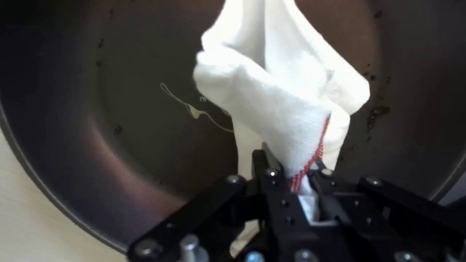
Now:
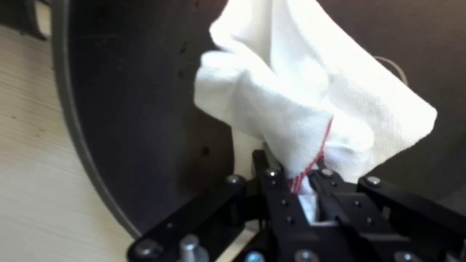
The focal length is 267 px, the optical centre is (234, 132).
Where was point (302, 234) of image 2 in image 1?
on the gripper
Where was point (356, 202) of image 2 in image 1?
on the gripper
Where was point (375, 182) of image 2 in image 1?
on the gripper
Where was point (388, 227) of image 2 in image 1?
on the gripper
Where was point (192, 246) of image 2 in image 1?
on the gripper
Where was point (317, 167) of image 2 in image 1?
moved
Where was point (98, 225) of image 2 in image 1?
[20, 183]
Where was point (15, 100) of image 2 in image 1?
out of view
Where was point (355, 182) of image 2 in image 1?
moved
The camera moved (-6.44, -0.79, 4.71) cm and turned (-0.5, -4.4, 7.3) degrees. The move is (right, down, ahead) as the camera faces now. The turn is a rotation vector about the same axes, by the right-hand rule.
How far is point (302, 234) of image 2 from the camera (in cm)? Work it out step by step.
Same point in image 1: it moves with the camera, so can't triangulate
Estimated depth ≈ 8.2 cm
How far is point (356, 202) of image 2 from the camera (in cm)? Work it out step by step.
Same point in image 1: it moves with the camera, so can't triangulate
Estimated depth ≈ 10.0 cm
